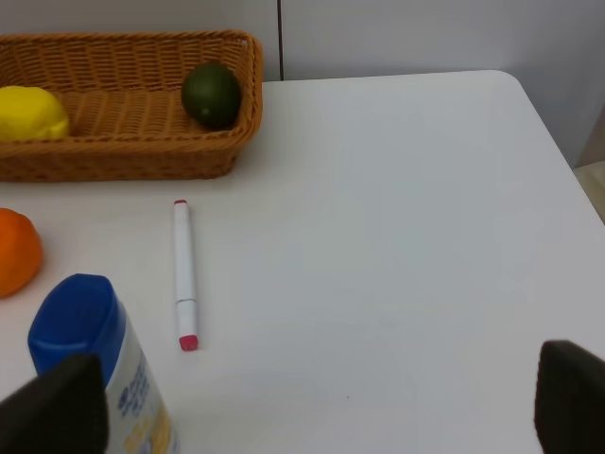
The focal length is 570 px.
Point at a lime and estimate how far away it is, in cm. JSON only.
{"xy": [211, 94], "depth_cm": 54.5}
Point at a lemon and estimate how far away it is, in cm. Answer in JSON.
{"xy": [29, 113], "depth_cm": 52.3}
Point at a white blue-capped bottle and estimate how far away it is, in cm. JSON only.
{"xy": [83, 322], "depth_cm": 25.0}
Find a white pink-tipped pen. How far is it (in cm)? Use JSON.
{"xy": [185, 275], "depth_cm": 45.0}
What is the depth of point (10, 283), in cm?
43.5
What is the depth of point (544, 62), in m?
0.696
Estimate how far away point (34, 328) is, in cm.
24.7
